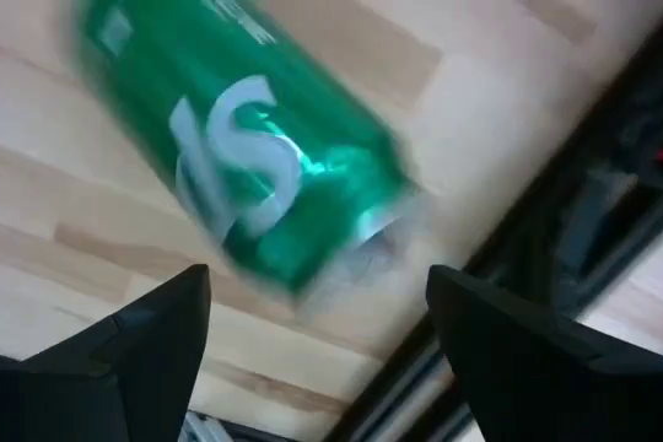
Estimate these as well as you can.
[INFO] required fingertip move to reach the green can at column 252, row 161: 20 mm to the left / 34 mm up / 2 mm forward
